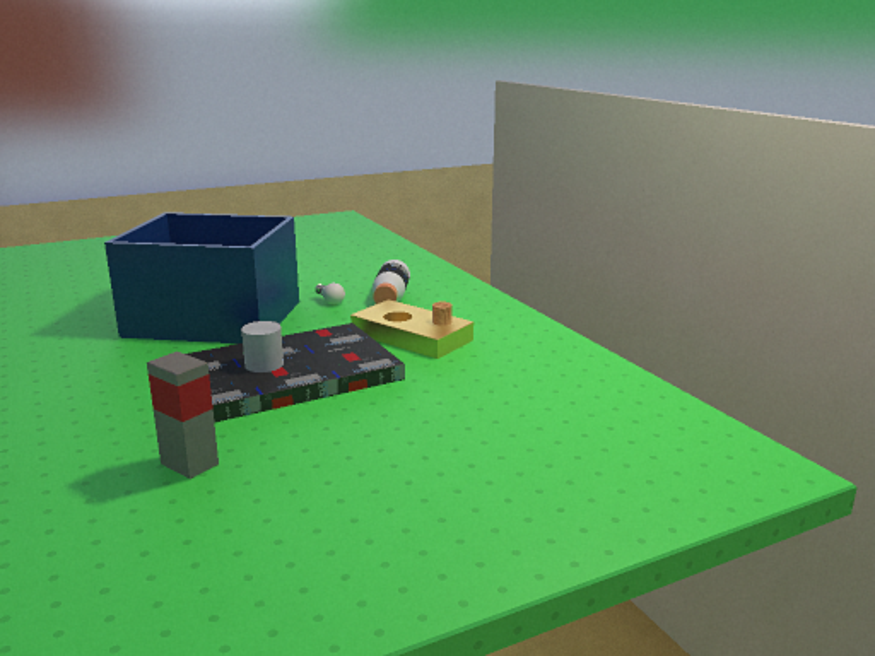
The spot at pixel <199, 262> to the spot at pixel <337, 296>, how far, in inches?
8
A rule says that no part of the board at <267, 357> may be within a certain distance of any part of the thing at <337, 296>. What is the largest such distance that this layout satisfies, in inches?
4
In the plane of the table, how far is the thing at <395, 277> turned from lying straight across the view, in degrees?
85
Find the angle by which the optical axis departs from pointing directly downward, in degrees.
69
